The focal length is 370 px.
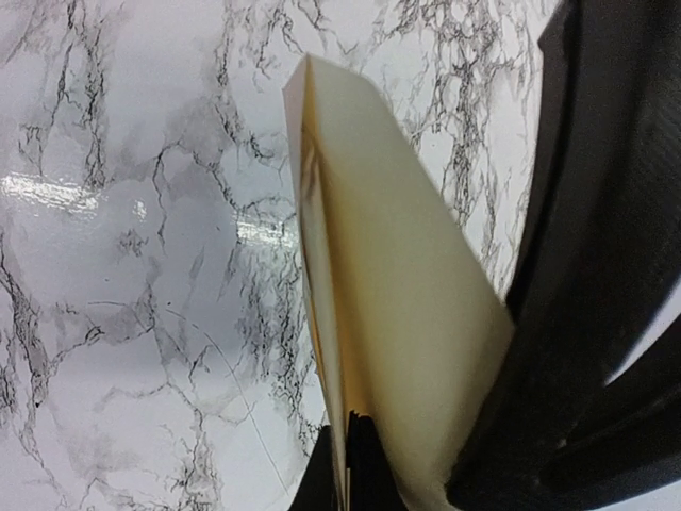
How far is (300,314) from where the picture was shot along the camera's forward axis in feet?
0.845

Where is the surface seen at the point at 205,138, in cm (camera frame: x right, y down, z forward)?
(-7.4, -6.7, 20.1)

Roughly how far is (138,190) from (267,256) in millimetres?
92

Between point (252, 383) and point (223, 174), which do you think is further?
point (252, 383)

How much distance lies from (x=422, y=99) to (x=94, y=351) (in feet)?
1.003

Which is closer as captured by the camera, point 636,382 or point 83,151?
point 636,382

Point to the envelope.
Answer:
[404, 319]

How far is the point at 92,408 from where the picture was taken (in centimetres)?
18.6

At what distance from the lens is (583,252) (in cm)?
2.4

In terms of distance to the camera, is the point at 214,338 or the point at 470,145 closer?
the point at 214,338

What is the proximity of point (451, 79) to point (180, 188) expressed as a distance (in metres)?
0.252

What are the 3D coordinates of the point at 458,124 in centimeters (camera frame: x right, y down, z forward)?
(11.7, -11.9, 31.2)

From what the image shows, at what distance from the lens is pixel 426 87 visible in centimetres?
28.4

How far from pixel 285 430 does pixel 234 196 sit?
0.605ft

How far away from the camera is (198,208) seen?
0.676 feet

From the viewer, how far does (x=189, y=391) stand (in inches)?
8.71

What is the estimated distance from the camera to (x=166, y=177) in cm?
19.3

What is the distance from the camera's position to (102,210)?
17.6cm
